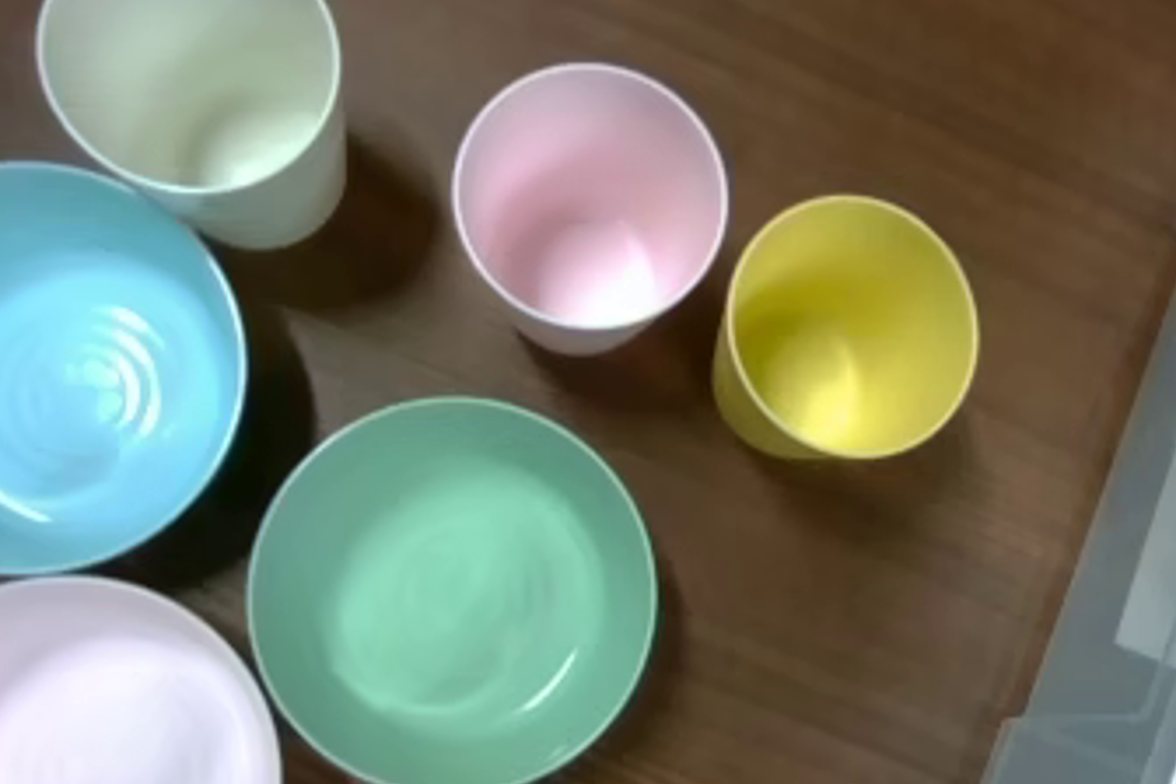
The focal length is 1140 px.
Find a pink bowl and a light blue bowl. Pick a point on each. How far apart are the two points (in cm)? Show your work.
Pink bowl: at (54, 733), depth ≈ 35.4 cm
Light blue bowl: at (15, 337), depth ≈ 36.1 cm
Gap across the image ≈ 12.6 cm
Depth gap = 36.1 - 35.4 = 0.7 cm
Total distance = √(gap across the image² + depth gap²) = √(12.6² + 0.7²) = 12.6 cm
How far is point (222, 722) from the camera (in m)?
0.360
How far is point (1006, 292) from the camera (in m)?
0.427
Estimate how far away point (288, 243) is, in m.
0.381
